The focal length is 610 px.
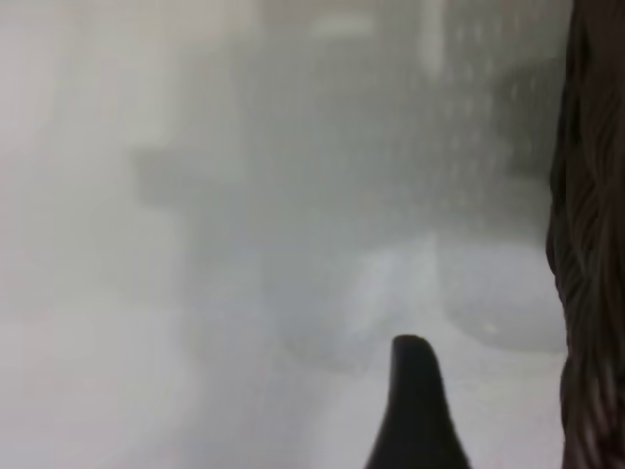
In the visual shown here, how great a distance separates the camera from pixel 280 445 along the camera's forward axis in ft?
0.865

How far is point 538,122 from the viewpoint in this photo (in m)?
0.213

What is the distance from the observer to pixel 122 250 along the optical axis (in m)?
0.225

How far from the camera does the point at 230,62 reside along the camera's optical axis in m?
0.200

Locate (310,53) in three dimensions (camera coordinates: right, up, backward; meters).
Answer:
(-0.001, 0.059, -0.200)

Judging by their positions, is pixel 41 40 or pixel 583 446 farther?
pixel 41 40

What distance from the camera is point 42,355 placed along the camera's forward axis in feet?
0.791

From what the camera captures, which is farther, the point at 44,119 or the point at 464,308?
the point at 464,308

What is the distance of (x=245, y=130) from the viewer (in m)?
0.209

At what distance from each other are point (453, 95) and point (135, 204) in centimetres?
11.7

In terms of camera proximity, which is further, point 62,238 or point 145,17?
point 62,238

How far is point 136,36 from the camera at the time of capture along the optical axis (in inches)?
7.69

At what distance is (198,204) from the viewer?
0.219m

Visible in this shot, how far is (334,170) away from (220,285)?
0.204ft

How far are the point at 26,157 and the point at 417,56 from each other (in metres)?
0.135

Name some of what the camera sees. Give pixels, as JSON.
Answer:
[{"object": "woven wall", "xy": [596, 244]}]

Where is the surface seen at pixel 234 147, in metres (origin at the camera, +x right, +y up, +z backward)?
(-0.027, 0.030, -0.212)

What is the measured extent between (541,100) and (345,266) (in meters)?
0.090
